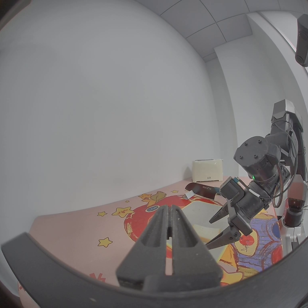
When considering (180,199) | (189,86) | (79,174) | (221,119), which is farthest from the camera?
(221,119)

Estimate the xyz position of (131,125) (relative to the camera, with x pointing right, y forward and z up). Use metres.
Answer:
(-0.125, 0.555, 0.155)

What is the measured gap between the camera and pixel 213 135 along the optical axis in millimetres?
1304

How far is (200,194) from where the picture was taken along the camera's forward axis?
45.2cm

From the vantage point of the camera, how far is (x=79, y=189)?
37.6 centimetres

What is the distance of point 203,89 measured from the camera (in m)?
1.265

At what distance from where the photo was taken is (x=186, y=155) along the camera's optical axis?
2.788 feet

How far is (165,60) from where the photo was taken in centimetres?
77.1

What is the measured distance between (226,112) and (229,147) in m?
0.585

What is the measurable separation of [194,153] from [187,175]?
222mm

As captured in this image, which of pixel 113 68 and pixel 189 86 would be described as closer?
pixel 113 68

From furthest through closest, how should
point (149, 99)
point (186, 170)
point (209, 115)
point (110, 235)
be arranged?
point (209, 115) > point (186, 170) > point (149, 99) > point (110, 235)

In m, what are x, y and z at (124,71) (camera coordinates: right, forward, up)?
(-0.194, 0.523, 0.494)

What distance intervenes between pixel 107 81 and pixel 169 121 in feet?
1.600

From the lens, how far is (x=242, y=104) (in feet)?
3.744

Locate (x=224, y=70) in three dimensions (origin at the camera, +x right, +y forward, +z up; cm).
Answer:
(118.9, 125.2, 147.1)

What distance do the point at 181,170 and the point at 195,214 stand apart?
0.516 m

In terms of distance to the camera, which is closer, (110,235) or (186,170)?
(110,235)

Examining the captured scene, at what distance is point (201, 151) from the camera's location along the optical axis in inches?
40.76

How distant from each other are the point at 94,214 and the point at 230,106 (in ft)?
6.516

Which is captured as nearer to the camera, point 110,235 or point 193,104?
point 110,235

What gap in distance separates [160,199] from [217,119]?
1623 mm

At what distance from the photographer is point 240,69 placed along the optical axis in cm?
104.6
